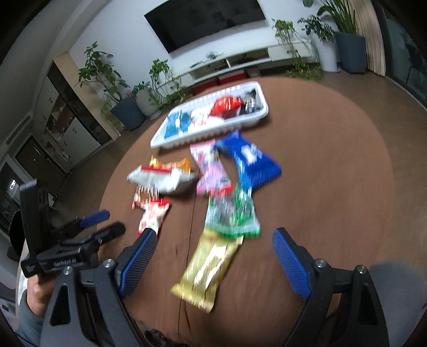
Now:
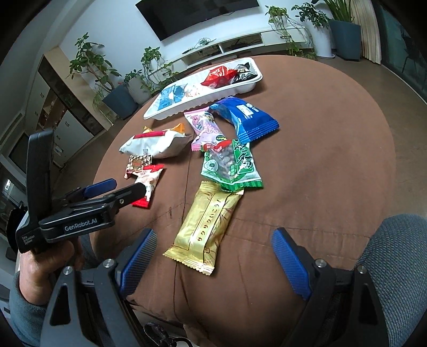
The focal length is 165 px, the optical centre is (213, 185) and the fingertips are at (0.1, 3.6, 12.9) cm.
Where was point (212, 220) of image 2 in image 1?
[213, 264]
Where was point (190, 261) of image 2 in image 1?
[193, 298]
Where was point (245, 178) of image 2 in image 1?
[245, 226]
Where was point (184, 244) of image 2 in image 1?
[188, 284]
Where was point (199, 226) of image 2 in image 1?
[202, 268]
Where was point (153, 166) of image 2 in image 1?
[160, 200]
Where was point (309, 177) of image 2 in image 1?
[304, 227]
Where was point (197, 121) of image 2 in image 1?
[202, 160]
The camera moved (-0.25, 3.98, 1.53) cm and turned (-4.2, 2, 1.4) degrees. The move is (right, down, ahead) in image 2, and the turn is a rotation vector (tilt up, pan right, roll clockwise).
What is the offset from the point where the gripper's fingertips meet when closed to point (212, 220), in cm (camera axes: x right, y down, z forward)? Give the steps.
In image 1: (213, 264)
Lens distortion: too large to triangulate
Depth ≈ 14.6 cm
Right of the camera = (x − centre x) × depth / focal length = (212 − 213) × 14.6 / 165 = -0.1 cm
Down from the camera = (y − centre y) × depth / focal length = (220 − 185) × 14.6 / 165 = 3.1 cm
Offset = (right, down, depth) − fingertips = (-0.1, 3.1, 14.6) − (0.1, 3.6, 12.9) = (-0.2, -0.5, 1.7) cm
Is that point where the fingertips would close? no
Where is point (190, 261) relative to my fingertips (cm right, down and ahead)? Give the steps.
In image 1: (193, 298)
Lens distortion: too large to triangulate
Depth ≈ 13.8 cm
Right of the camera ≈ -2.1 cm
Down from the camera ≈ 6.9 cm
Offset = (right, down, depth) − fingertips = (-2.1, 6.9, 13.8) − (0.1, 3.6, 12.9) = (-2.2, 3.3, 0.9) cm
Is that point where the fingertips would close? no
